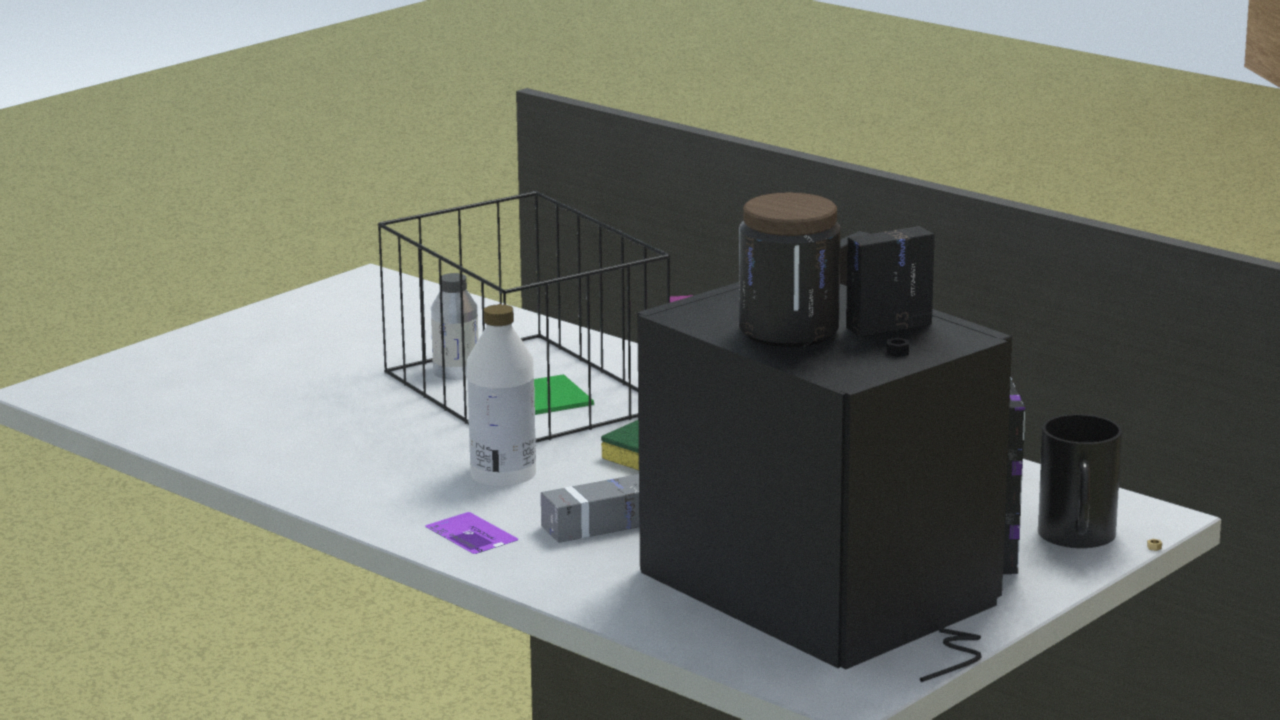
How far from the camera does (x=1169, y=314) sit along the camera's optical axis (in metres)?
3.089

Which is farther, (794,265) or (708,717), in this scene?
(708,717)

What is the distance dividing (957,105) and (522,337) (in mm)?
4259

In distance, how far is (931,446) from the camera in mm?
2475

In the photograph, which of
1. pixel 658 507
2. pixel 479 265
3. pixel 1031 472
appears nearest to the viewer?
pixel 658 507

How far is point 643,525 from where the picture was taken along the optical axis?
2.650 metres

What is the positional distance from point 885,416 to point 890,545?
0.409 feet

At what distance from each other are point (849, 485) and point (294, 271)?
3.868 m

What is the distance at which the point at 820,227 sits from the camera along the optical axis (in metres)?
2.465

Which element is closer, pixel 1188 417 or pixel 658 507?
pixel 658 507

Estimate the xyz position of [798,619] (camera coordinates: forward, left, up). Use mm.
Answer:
(2507, -141, -230)

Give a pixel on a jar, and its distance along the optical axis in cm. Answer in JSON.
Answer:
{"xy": [789, 269], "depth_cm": 246.6}

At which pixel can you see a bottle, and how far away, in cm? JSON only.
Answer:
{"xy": [501, 403], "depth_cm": 283.6}

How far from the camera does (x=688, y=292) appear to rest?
3.566 metres

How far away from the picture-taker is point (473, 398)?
2848 mm

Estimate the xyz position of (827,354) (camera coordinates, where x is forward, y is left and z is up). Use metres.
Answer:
(2.480, -0.164, 0.005)

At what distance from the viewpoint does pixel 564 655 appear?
3915mm

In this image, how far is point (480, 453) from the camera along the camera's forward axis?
286.3 cm

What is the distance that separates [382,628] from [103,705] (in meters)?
0.475
